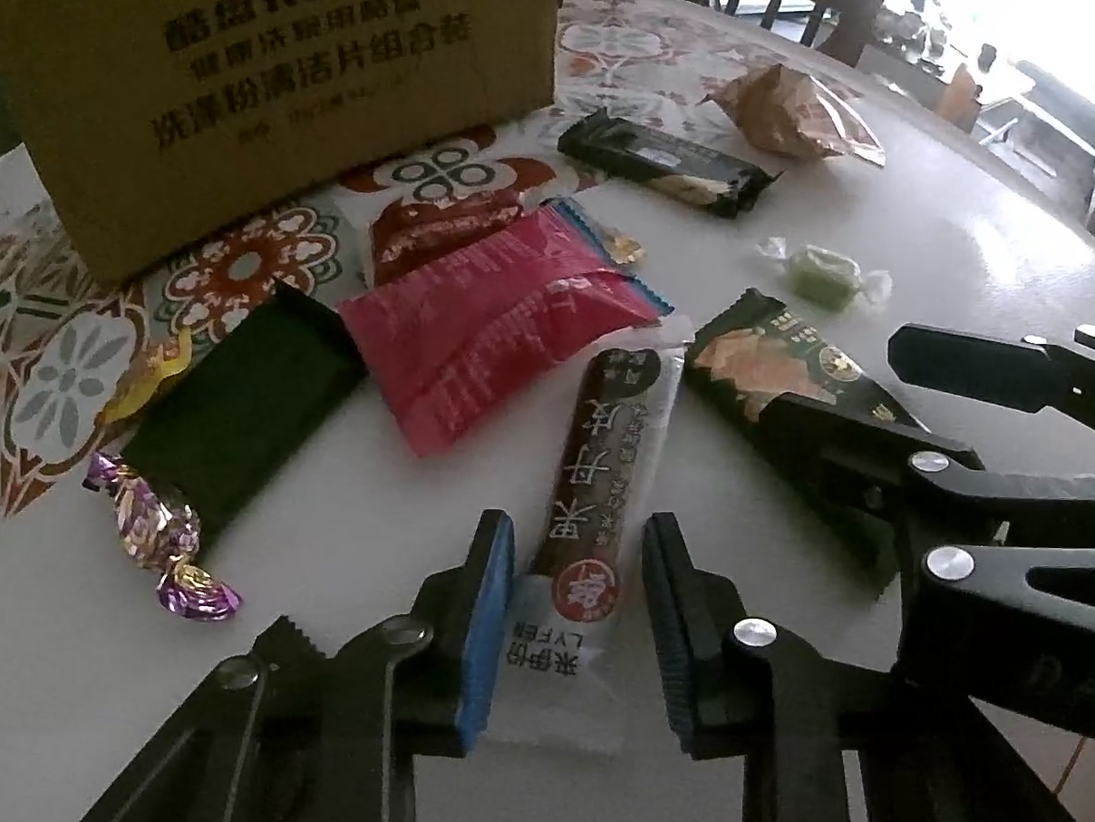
Which way, right or left, is the correct direction to pan the camera to centre the cardboard box at x=289, y=14?
Answer:
left
To stack the pink packet at x=450, y=337 on top of the dark green packet at x=244, y=411, which way across the picture must the pink packet at x=450, y=337 be moved, left or right?
Answer:
left
If a visual-servo error is the pink packet at x=450, y=337's pixel position minus the dark green packet at x=244, y=411's, does the x part of that error point left or right?
Answer:
right
Would the horizontal pixel coordinate of the centre be larger than that of the cardboard box at x=289, y=14?
Answer:
yes
